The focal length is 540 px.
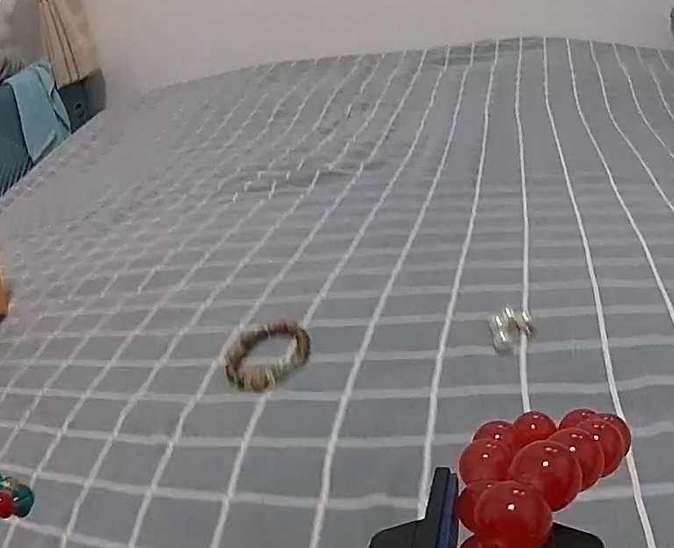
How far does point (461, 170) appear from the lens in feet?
2.043

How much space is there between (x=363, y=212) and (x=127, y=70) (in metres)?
1.101

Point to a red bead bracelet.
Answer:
(536, 463)

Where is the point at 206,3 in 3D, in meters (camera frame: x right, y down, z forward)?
(-0.356, -0.652, 1.187)

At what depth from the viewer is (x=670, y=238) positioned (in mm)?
397

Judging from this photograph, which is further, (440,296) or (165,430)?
(440,296)

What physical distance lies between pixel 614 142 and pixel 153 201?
636 millimetres

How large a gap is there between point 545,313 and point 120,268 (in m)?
0.428

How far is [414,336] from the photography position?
1.108 ft

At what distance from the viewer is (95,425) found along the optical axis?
32.6 cm

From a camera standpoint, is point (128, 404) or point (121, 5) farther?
point (121, 5)

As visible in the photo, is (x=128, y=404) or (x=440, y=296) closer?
(x=128, y=404)

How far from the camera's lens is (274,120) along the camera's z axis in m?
0.957

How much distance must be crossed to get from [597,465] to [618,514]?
131 millimetres

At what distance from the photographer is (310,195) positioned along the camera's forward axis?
62.5cm

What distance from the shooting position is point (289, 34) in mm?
1186

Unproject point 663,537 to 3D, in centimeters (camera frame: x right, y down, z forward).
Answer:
(13.2, 11.0, 17.7)

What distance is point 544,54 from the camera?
3.166 ft
